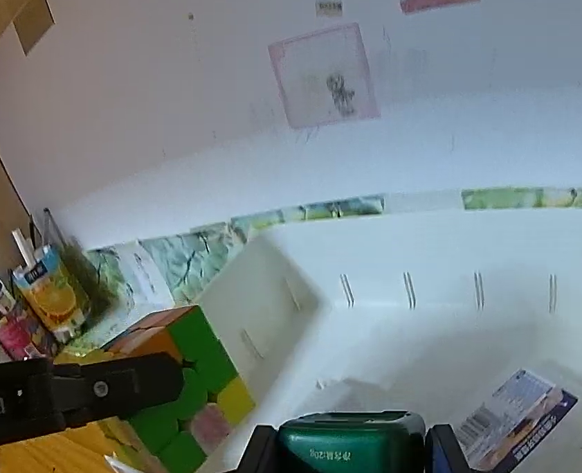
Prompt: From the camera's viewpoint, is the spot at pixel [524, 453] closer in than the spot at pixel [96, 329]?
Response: Yes

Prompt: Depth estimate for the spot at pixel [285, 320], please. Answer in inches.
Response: 15.4 in

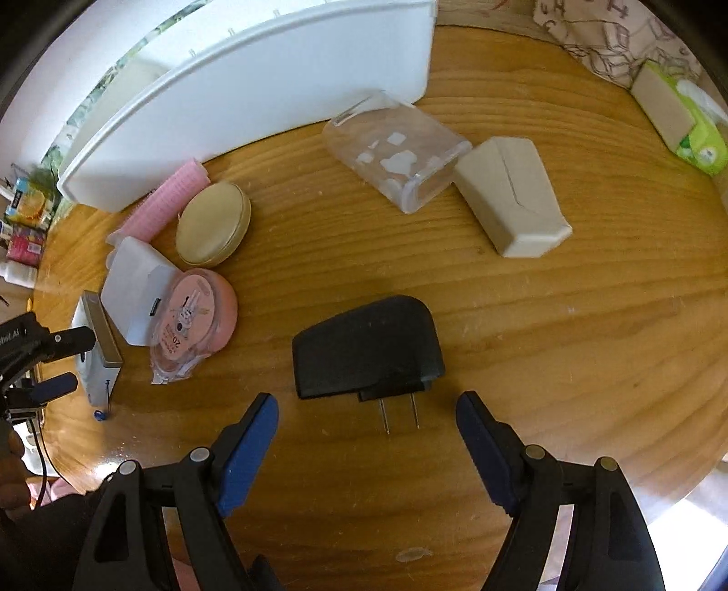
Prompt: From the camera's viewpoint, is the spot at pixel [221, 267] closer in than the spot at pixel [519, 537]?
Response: No

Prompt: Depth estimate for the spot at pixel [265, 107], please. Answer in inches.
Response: 4.7 in

